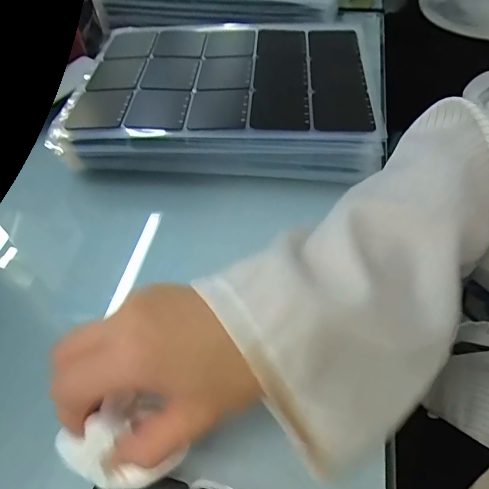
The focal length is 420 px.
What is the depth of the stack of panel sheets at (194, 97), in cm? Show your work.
Edge pixels: (48, 133), (385, 133)
True span ≈ 33.6 cm
Apparent span = 385 − 48 = 337 px
Distance = focal length × true span / apparent span = 420 × 33.6 / 337 = 41.9 cm
